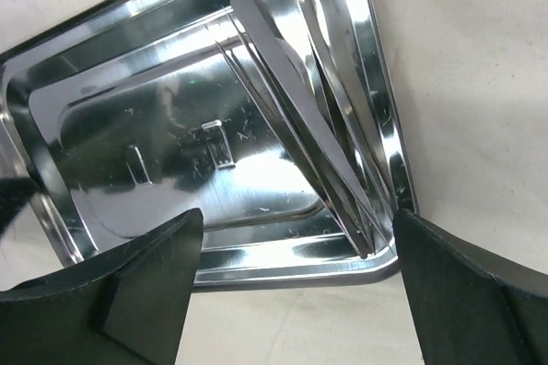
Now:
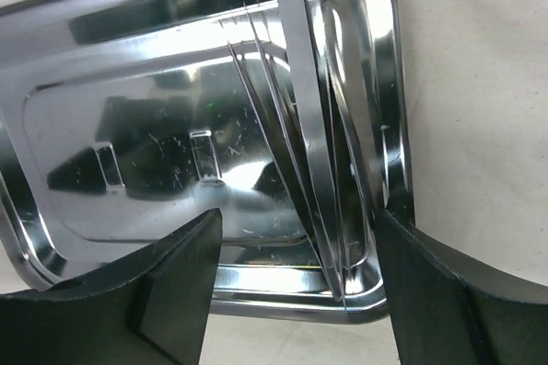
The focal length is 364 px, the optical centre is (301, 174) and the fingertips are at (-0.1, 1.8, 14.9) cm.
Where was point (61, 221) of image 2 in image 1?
[100, 223]
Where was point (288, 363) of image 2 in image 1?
[294, 330]
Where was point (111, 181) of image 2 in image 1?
[140, 180]
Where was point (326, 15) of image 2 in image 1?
[304, 0]
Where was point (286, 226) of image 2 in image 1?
[299, 200]
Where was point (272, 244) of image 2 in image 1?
[288, 218]
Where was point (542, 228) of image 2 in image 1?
[513, 189]
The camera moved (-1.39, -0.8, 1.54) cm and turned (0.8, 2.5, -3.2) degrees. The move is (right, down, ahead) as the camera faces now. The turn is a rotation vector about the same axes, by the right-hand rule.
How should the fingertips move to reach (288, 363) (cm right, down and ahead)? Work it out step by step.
Match in image 1: (294, 330)
Lens distortion: small
Corrected for the turn = (294, 330) rotated by (-0.8, -2.5, 3.2) degrees = (269, 335)
Shift in y = 335 − 363 = -28 px
Pixels from centre = 335 − 174 = 161 px
Depth = (focal length × move down − pixels from centre × move ahead) / shift = (364 × (-0.8) − 161 × 1.54) / (-28) = (-291.2 − 247.94) / (-28) = -539.14 / (-28) = 19.3 cm
Right of the camera = (x − centre x) × depth / focal length = (288 − 301) × 19.3 / 364 = -0.7 cm
Down from the camera = (y − centre y) × depth / focal length = (363 − 174) × 19.3 / 364 = 10.0 cm
From the fingertips = (right, down, depth) − fingertips = (-0.7, 10.0, 19.3) − (-0.1, 1.8, 14.9) = (-0.6, 8.2, 4.4) cm
Between the fingers? no
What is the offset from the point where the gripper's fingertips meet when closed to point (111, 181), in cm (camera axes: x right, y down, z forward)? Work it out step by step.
Match in image 1: (140, 180)
Lens distortion: small
Corrected for the turn = (140, 180) rotated by (-0.8, -2.5, 3.2) degrees = (120, 176)
Shift in x = 120 − 111 = 9 px, too small to triangulate
Depth by eye ≈ 19.5 cm
Right of the camera = (x − centre x) × depth / focal length = (111 − 301) × 19.5 / 364 = -10.2 cm
Down from the camera = (y − centre y) × depth / focal length = (181 − 174) × 19.5 / 364 = 0.4 cm
From the fingertips = (right, down, depth) − fingertips = (-10.2, 0.4, 19.5) − (-0.1, 1.8, 14.9) = (-10.1, -1.4, 4.6) cm
Between the fingers? no
